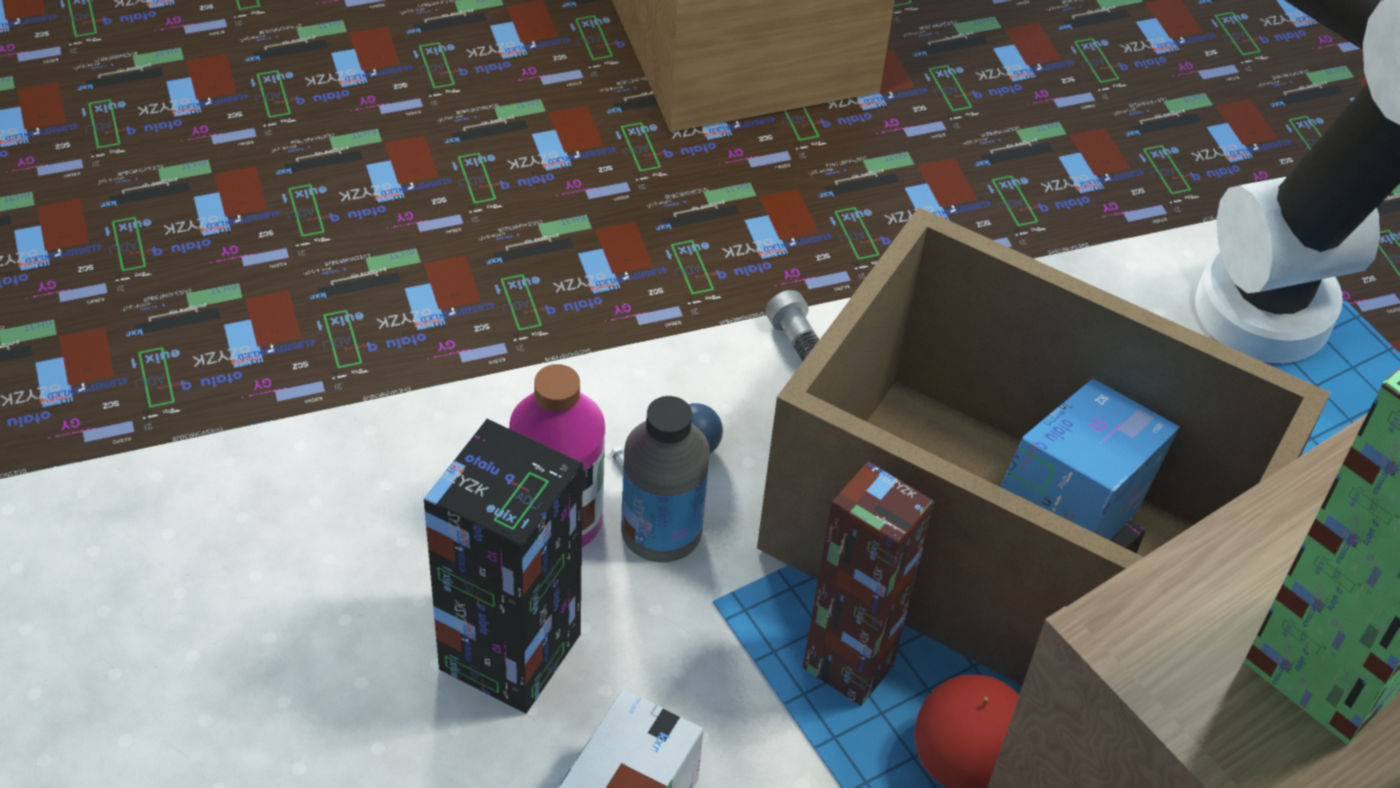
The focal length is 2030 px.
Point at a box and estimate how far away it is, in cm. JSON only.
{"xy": [1091, 459], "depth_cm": 130.8}
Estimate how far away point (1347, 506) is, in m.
0.86
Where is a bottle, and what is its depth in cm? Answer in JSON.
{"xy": [664, 483], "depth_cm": 134.2}
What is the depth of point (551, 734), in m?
1.32
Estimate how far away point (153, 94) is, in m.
2.57
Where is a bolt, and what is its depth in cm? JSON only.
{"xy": [792, 320], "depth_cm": 152.7}
